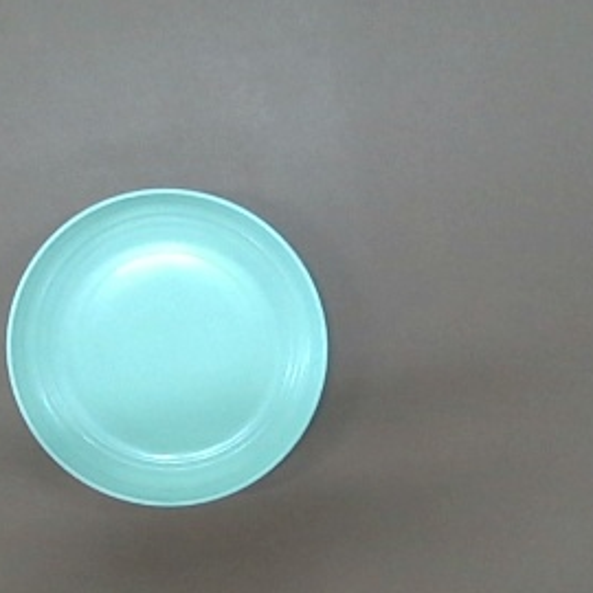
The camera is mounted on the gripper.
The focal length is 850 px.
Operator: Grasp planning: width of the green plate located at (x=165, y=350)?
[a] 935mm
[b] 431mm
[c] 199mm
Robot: c
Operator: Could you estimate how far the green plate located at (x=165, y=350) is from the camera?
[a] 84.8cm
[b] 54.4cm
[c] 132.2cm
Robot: b
